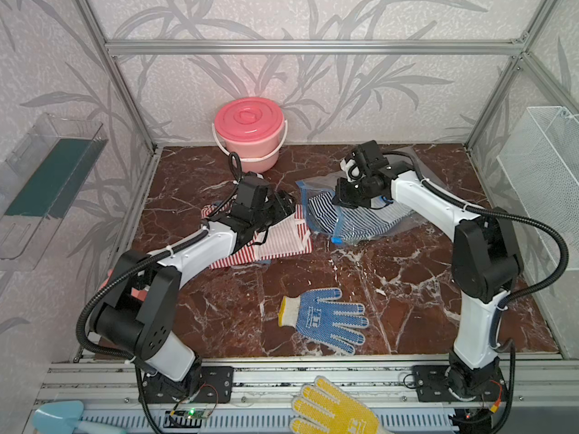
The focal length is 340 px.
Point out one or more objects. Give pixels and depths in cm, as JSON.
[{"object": "blue dotted work glove", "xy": [316, 315], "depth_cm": 84.6}, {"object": "yellow dotted work glove", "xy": [349, 419], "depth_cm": 70.6}]
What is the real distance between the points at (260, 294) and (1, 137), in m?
0.659
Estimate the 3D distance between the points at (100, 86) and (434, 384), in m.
1.157
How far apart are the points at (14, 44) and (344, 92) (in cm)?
85.2
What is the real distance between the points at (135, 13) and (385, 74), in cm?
73.6
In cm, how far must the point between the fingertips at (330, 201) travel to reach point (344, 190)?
10.6
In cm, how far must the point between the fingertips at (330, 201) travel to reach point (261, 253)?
23.7
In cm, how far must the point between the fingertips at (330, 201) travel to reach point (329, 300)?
26.0
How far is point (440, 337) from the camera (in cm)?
81.9
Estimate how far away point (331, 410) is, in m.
0.714
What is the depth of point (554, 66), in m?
0.884
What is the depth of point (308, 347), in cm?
80.4
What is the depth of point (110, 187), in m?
1.027
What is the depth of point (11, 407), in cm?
67.7
